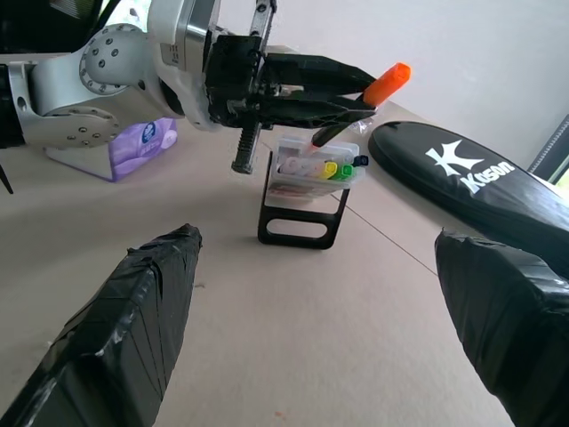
**Which is farther out, the spot at (262, 36) or the spot at (375, 148)?**
The spot at (375, 148)

**How far is the pen holder near (312, 170) from me, looking through this camera (mm)? A rough figure will do. Write numbers in words.**
Two hundred fifty-one millimetres

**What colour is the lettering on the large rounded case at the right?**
White

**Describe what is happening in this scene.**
A robot arm with a black gripper holds an orange-capped marker over a clear container of markers on a light tabletop. A black case and a purple and white package are also on the table. Two black-wrapped gripper fingers show at the lower left and lower right edges.

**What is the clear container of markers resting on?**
A black stand

**100 millimetres: is the spot at (289, 66) farther than that from the camera? (yes/no)**
Yes

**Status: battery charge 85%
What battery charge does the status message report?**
85%

